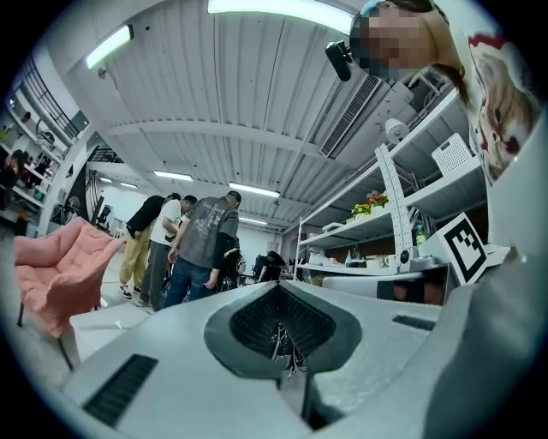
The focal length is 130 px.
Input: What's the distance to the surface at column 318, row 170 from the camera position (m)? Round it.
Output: Looks like 2.6 m.
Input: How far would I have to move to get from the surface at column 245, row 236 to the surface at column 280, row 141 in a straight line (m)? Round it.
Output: The distance is about 4.3 m.
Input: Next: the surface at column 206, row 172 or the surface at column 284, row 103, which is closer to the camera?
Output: The surface at column 284, row 103 is closer to the camera.
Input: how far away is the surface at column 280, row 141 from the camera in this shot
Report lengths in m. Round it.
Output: Roughly 1.9 m.
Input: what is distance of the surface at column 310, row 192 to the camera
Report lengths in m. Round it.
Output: It's about 3.5 m away.
